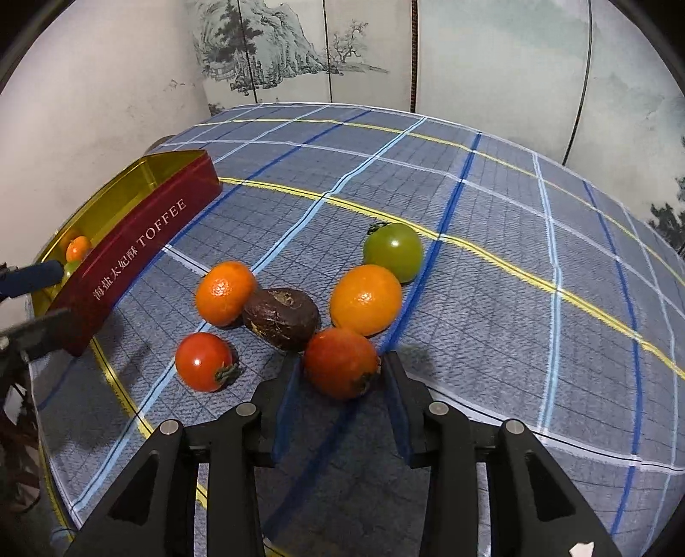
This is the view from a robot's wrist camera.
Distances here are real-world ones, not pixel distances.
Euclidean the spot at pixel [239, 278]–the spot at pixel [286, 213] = 101 mm
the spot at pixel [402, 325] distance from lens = 142 mm
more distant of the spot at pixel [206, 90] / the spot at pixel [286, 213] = the spot at pixel [206, 90]
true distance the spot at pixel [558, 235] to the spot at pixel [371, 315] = 220 mm
